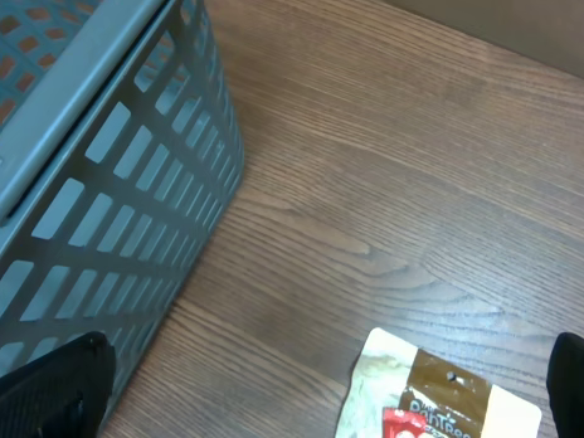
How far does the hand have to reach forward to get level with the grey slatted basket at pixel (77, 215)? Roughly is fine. ~8 centimeters
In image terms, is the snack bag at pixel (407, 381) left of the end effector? no
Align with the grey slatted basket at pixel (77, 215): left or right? left
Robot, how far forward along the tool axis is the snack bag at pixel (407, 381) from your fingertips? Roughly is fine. ~18 centimeters
